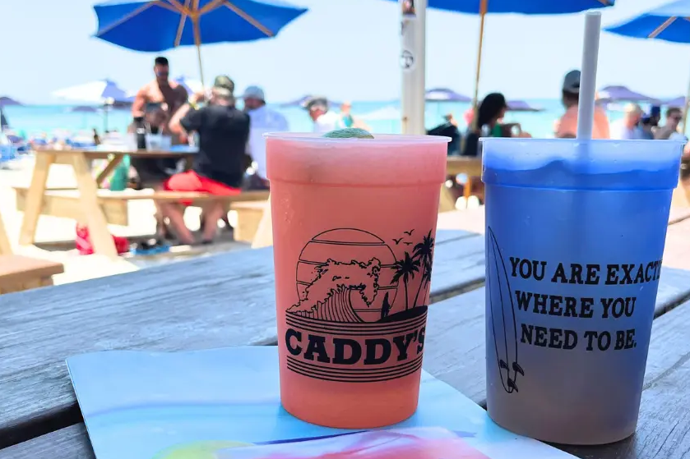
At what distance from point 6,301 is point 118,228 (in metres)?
5.26

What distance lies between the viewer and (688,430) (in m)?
0.51

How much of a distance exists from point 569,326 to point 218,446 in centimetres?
25

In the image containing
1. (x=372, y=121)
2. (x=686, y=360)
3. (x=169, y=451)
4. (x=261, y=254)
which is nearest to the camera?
(x=169, y=451)

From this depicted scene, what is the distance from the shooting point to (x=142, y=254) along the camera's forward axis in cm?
430

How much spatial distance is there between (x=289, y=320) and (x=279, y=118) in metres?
5.37

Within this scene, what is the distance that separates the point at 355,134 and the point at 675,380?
14.8 inches

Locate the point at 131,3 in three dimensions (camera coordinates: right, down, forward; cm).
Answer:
(-193, -205, 603)

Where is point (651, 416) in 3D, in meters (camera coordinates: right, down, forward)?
(0.24, 0.15, 0.54)

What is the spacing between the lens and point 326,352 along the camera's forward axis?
0.49 meters

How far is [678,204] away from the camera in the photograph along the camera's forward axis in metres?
4.23

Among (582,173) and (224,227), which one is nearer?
(582,173)

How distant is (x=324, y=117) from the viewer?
6674 millimetres

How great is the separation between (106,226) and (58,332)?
3.67 meters

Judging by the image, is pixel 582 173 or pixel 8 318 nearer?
pixel 582 173

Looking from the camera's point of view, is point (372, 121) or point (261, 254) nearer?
point (261, 254)

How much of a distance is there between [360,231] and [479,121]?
5116 mm

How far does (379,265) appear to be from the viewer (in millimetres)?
476

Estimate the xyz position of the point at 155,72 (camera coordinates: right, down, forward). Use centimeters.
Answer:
(-163, -134, 569)

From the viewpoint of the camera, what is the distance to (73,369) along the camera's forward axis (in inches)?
22.7

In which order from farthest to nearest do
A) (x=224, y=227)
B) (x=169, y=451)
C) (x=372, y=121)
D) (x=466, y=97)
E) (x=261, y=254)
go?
(x=466, y=97), (x=372, y=121), (x=224, y=227), (x=261, y=254), (x=169, y=451)

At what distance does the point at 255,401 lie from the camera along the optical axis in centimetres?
54

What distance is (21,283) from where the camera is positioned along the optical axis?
80.0 inches
